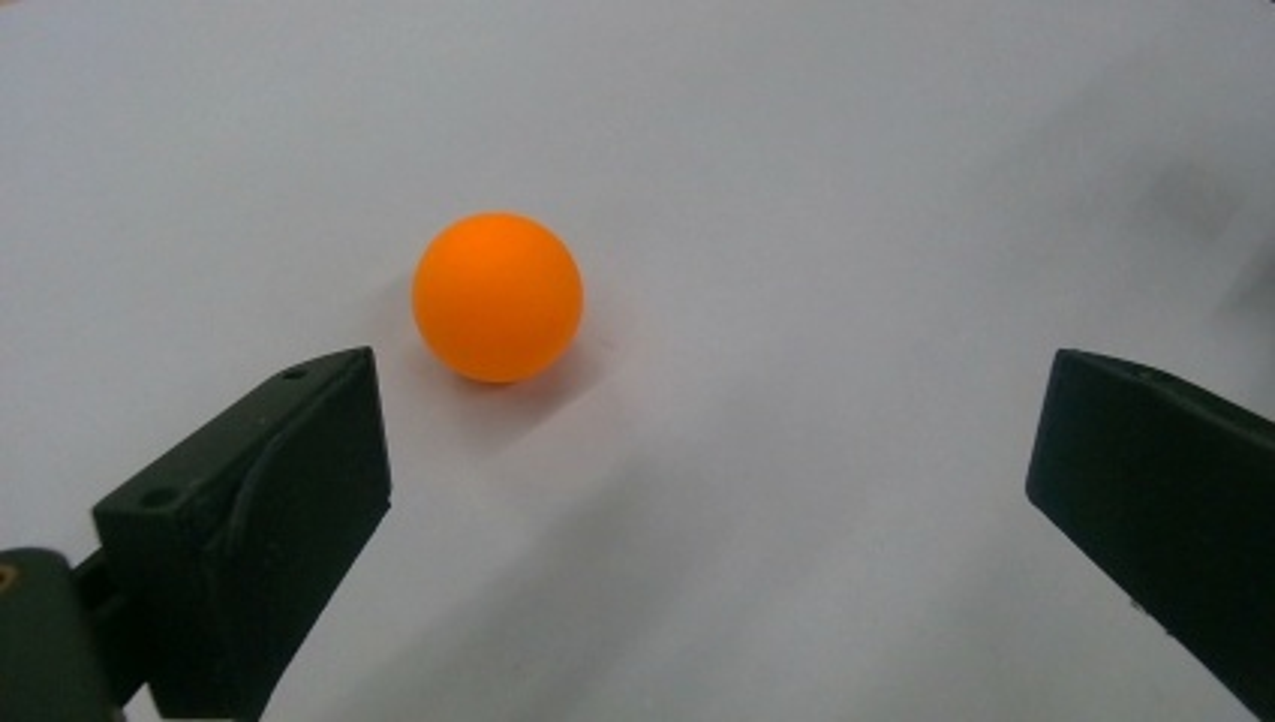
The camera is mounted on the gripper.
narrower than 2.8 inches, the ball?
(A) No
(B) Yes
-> (B)
